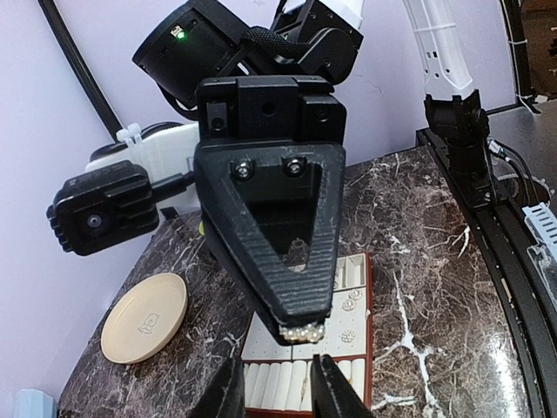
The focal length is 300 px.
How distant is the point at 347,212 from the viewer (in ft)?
1.63

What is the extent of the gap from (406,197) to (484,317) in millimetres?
252

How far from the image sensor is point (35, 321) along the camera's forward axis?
1.417 feet

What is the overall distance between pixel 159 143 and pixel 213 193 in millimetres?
49

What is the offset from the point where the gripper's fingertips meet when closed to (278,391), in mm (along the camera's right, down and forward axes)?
(5, 132, 177)

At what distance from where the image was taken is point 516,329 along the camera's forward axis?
0.21 meters

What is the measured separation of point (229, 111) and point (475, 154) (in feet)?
1.35

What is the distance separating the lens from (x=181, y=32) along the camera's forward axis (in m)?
0.16

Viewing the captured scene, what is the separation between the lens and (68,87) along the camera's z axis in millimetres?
618

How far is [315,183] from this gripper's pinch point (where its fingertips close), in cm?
7.5

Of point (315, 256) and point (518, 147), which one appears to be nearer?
point (315, 256)

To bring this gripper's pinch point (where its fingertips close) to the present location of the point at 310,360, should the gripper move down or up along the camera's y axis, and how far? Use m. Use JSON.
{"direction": "down", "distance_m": 0.104}

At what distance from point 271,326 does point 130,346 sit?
46.7 centimetres

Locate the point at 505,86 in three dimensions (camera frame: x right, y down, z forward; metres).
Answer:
(0.547, -0.289, 0.506)

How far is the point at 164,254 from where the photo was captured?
66.3cm

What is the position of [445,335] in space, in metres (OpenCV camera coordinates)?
(0.181, 0.130, 0.256)

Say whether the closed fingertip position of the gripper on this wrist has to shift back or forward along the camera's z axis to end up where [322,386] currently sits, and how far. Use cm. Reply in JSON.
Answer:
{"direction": "back", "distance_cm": 2.1}

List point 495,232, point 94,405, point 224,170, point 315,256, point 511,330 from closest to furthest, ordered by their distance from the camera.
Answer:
point 315,256 → point 224,170 → point 511,330 → point 495,232 → point 94,405

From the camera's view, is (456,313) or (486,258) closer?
(456,313)

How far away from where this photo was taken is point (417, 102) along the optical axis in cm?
58.0

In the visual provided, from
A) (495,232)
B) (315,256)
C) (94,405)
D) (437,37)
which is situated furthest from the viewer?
(94,405)

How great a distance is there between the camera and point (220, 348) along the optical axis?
375mm

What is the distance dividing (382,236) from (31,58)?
874 mm

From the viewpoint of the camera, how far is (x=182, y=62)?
6.66 inches

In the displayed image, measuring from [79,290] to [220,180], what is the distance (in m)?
0.63

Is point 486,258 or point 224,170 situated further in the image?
point 486,258

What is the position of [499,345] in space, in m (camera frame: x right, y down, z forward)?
(0.226, 0.133, 0.213)
